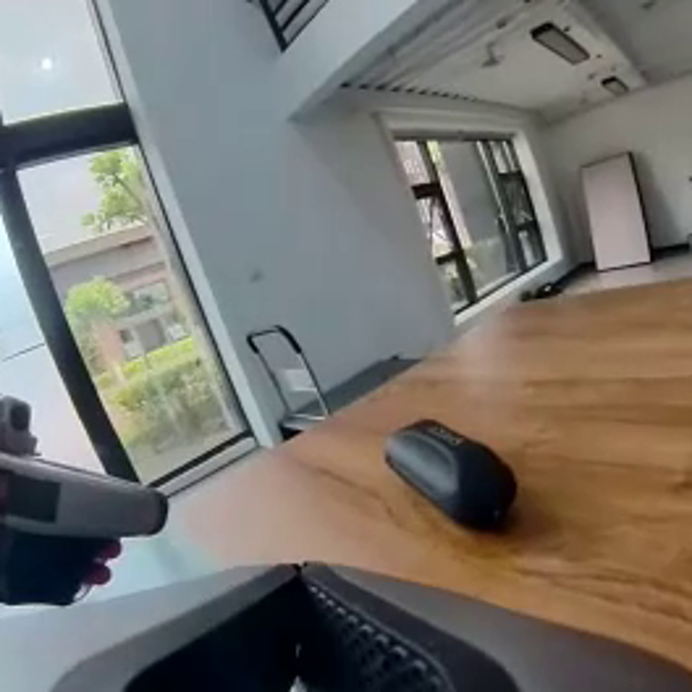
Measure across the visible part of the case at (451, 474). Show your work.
Real span ≈ 6.3 cm
Opposite edges: (430, 500), (479, 442)
Span in pixels = √((479 - 430)² + (500 - 442)²) = 76 px
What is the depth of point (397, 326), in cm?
309.7
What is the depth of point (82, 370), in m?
2.269
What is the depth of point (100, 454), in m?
2.330
